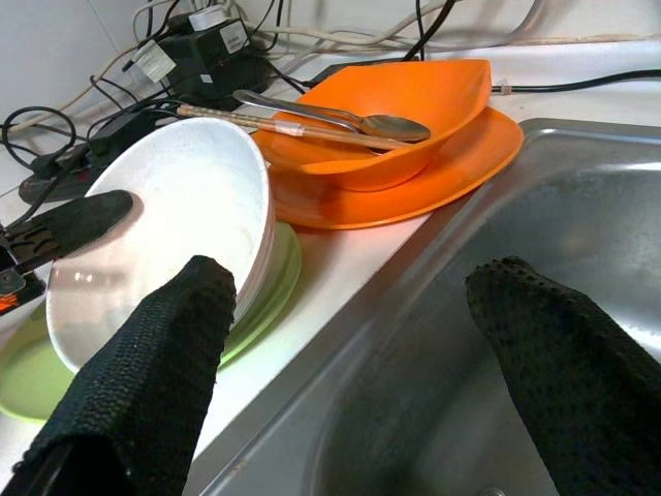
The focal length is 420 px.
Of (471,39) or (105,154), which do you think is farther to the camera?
(105,154)

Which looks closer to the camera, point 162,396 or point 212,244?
point 162,396

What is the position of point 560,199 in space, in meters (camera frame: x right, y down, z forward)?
(0.172, -0.033, 0.304)

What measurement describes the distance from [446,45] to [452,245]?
0.859ft

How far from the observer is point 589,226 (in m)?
0.310

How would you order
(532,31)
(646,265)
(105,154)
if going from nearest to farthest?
(646,265), (532,31), (105,154)

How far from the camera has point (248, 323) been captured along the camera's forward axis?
25.7 centimetres

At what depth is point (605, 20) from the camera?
34.4 centimetres

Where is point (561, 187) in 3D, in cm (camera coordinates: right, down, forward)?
(17.1, -4.2, 30.2)

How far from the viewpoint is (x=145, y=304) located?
7.4 centimetres

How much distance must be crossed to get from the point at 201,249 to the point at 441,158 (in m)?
0.202

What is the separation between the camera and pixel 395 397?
0.829ft

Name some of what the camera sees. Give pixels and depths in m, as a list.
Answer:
- orange plate (454, 165): 0.325 m
- spoon (355, 123): 0.369 m

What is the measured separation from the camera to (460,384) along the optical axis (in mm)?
313

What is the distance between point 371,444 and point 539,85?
0.353 metres

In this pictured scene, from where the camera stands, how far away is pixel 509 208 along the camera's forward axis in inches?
11.84

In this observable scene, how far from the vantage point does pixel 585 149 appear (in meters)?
0.308

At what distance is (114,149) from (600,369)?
0.549 m
